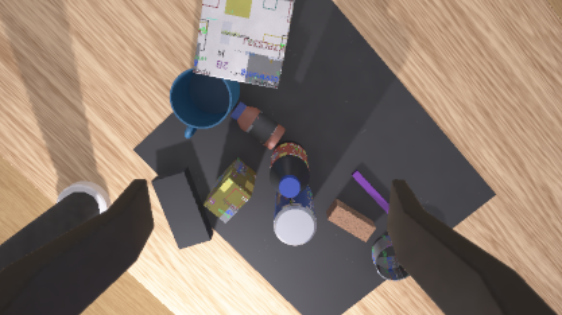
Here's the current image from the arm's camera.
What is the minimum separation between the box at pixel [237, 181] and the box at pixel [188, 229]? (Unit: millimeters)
about 38 millimetres
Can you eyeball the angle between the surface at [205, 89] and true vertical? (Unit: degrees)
about 90°
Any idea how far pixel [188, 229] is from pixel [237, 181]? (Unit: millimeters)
about 165 millimetres
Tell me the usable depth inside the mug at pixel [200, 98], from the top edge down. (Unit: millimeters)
about 106 millimetres
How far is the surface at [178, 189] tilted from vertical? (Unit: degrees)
about 90°
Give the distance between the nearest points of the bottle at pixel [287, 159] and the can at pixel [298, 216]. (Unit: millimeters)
about 10 millimetres
